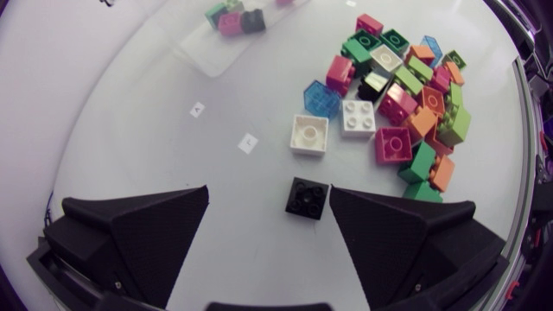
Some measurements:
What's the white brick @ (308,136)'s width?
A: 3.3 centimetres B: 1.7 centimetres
A
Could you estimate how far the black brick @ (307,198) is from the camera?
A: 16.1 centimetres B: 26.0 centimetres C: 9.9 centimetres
A
